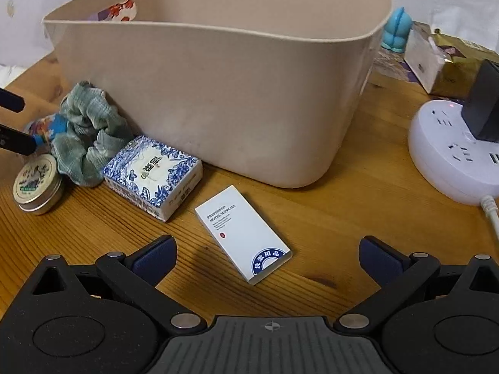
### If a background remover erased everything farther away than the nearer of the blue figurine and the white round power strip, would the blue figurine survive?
no

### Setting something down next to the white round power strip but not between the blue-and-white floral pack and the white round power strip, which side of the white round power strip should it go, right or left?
right

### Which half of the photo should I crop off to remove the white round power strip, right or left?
right

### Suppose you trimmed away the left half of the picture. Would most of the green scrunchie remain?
no

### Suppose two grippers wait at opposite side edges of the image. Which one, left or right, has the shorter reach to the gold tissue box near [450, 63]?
right

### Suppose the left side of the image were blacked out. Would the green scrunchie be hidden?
yes

